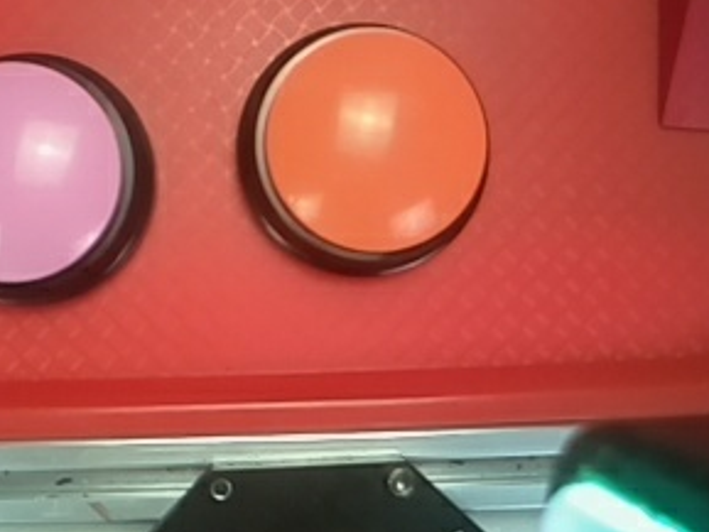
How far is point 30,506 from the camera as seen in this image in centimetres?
26.8

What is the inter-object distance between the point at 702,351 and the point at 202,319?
0.588 ft

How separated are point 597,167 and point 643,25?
0.06 m

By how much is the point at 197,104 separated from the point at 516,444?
161 mm

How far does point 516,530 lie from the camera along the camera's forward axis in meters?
0.28

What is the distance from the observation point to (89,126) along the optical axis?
24.4cm

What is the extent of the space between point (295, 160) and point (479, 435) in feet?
0.37

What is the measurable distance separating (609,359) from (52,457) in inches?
7.85

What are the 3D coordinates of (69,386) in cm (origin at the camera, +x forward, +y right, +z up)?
(26.9, -9.7, -4.2)

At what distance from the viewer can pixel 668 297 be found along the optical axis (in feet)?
0.99

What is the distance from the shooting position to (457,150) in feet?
0.85

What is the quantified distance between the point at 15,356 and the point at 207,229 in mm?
80

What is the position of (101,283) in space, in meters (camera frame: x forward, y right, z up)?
(0.270, -0.086, -0.006)

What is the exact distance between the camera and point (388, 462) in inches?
10.79

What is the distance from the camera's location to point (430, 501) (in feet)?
0.86

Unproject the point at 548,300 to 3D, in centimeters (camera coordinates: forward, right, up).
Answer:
(29.7, 6.9, -1.2)

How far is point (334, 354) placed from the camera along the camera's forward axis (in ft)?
0.94

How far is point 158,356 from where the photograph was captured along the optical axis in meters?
0.28
